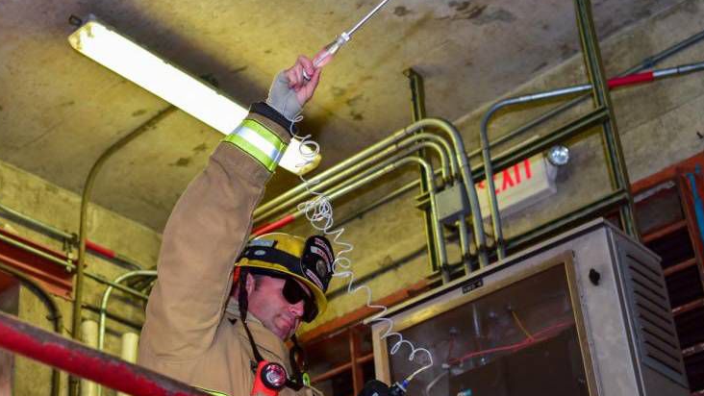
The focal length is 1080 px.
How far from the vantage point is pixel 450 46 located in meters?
6.06

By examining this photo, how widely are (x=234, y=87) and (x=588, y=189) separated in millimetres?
2070

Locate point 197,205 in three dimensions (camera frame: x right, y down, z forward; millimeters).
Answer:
(-459, 21, 3210)

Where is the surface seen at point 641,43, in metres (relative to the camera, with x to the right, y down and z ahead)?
(1.58, -0.84, 5.94)

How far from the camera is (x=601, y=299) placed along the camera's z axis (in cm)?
427

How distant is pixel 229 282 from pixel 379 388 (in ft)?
2.34

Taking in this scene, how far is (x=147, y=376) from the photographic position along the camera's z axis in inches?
84.2

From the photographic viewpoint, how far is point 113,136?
6.50 m

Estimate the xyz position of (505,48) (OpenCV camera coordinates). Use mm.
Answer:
(860, -839, 6109)

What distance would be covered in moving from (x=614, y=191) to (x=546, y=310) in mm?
810

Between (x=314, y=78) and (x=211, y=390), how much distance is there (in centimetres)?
111

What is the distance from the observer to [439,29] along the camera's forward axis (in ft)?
19.4

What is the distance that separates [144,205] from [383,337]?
2625 millimetres

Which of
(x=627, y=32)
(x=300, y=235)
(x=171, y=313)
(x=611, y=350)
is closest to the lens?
(x=171, y=313)

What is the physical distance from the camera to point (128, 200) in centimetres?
709

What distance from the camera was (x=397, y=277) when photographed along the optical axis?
6.47 meters

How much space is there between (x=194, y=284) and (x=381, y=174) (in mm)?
3053

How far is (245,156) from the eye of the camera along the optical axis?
10.8 feet

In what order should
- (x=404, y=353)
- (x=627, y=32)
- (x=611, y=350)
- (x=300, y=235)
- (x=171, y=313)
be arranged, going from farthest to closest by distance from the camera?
1. (x=300, y=235)
2. (x=627, y=32)
3. (x=404, y=353)
4. (x=611, y=350)
5. (x=171, y=313)

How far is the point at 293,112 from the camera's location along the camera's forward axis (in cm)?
358

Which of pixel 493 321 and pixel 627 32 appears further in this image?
pixel 627 32

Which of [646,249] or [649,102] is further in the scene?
[649,102]

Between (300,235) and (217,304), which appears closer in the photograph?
(217,304)
